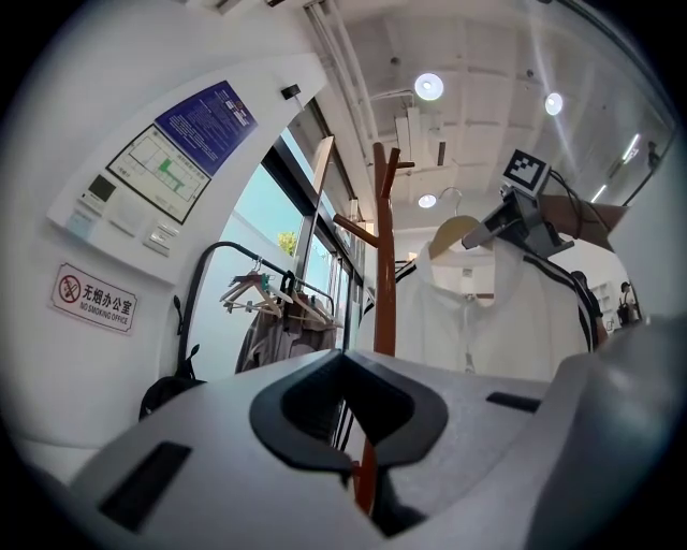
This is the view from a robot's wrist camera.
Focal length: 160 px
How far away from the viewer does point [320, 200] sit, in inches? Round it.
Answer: About 72 inches.
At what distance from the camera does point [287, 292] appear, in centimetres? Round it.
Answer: About 82 centimetres.
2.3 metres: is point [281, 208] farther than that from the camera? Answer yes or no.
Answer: No.
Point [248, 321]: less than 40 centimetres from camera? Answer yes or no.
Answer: No.
